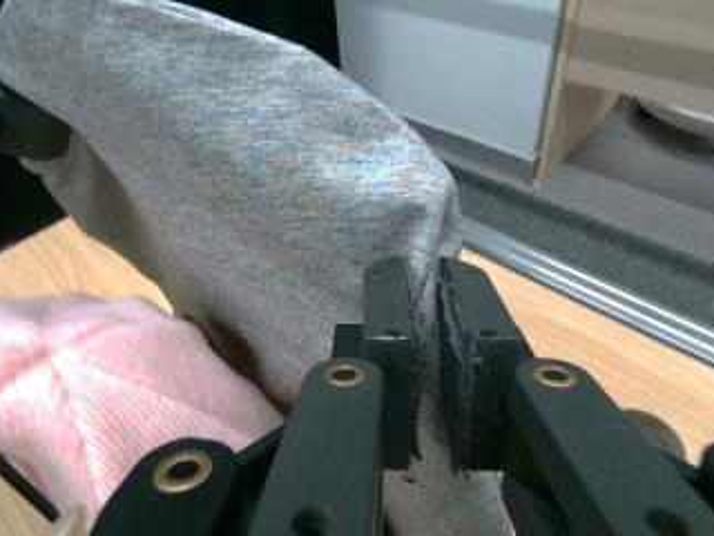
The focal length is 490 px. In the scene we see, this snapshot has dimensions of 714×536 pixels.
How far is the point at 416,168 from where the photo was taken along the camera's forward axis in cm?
9.5

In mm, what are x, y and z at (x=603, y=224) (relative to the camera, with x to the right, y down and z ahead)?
(670, -118, 1281)

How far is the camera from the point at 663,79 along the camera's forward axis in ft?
3.50

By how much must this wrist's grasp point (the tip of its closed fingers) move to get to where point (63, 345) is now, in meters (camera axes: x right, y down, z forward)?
(-0.083, 0.012, 0.005)

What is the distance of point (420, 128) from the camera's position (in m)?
1.62

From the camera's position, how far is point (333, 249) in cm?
9.8

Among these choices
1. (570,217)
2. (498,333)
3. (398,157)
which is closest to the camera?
(498,333)

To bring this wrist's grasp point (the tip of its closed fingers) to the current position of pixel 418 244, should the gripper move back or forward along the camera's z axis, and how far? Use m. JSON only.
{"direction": "back", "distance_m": 0.018}

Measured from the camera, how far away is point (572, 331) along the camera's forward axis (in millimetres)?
357

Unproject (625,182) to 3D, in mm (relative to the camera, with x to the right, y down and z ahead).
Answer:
(798, -255, 1394)

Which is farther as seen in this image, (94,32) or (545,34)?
(545,34)

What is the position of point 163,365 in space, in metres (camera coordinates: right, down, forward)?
(-0.049, 0.025, 0.126)

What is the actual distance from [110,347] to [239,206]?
0.05 meters

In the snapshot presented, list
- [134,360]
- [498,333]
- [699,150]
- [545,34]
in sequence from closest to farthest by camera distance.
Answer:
1. [498,333]
2. [134,360]
3. [545,34]
4. [699,150]

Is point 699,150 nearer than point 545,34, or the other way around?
point 545,34

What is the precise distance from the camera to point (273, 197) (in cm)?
10.0

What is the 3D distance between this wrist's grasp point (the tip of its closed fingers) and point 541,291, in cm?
30.6

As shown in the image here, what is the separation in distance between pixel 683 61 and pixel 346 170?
49.13 inches

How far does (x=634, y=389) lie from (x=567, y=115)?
1.23m

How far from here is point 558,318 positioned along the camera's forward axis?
1.204 ft

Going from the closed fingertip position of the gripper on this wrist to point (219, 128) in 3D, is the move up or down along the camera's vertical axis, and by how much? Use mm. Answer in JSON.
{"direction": "up", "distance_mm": 35}

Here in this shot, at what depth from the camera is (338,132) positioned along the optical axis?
9.8cm

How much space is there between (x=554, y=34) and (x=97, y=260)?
114.1 centimetres

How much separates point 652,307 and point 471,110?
75.4cm

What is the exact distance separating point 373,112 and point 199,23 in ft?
0.13

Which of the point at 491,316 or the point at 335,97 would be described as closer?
the point at 491,316

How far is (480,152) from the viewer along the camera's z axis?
4.946 feet
